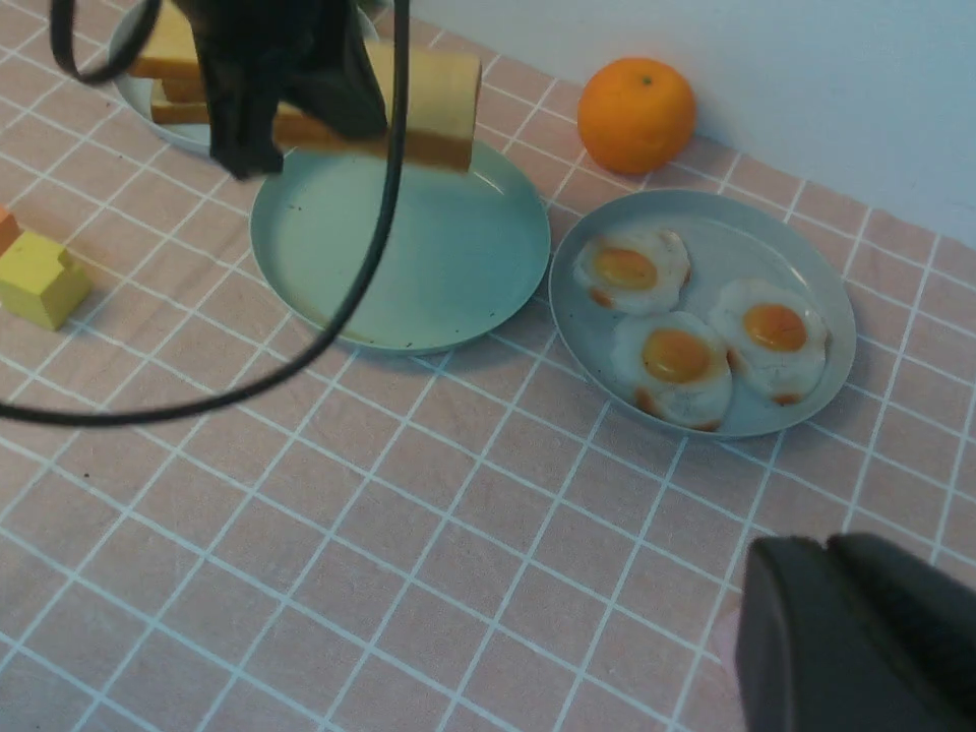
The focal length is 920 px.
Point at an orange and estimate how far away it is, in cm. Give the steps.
Pixel: (636, 115)
Edges: (577, 116), (695, 116)
Size in the image = 695 - 577 = 118 px
Real size ≈ 7.8 cm
Depth = focal length × real size / size in the image = 920 × 7.8 / 118 = 60.8 cm
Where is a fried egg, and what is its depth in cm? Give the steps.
Pixel: (668, 352)
Edges: (614, 371), (729, 371)
Size in the image = 729 - 614 = 115 px
Real size ≈ 6.9 cm
Depth = focal length × real size / size in the image = 920 × 6.9 / 115 = 55.2 cm
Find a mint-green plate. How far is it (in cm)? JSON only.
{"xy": [460, 272], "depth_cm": 58.4}
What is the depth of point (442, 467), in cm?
50.9
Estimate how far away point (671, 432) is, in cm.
53.0
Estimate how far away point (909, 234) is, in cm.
63.9
